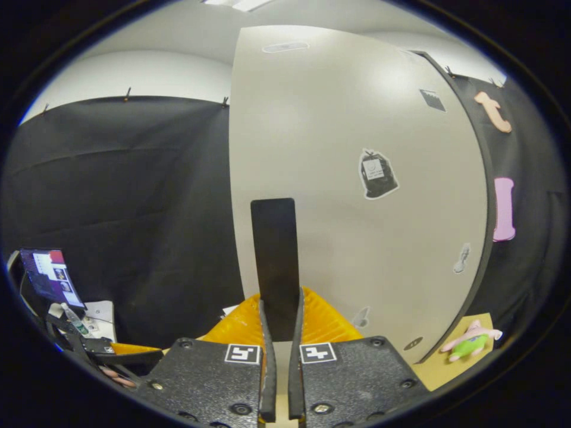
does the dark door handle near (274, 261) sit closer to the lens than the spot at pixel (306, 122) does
Yes.
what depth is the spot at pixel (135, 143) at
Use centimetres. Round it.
38cm.
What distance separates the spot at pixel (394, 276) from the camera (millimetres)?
151mm.
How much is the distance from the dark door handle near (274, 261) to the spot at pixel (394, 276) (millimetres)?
118mm.
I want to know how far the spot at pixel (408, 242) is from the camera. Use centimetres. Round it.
15cm.
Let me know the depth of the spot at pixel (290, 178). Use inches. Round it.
6in.
